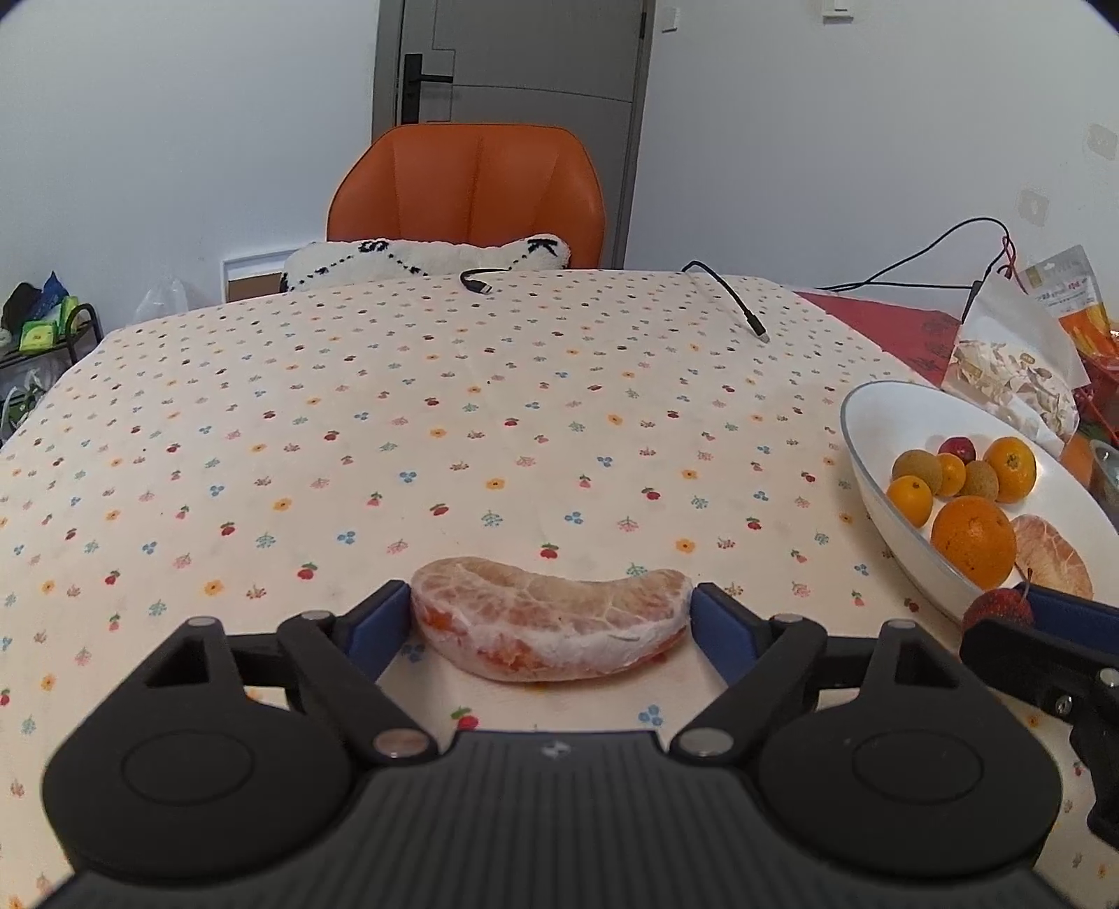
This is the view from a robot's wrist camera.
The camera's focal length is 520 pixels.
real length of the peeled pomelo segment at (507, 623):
7.7cm
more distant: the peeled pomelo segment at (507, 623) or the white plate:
the white plate
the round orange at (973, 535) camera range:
15.7cm
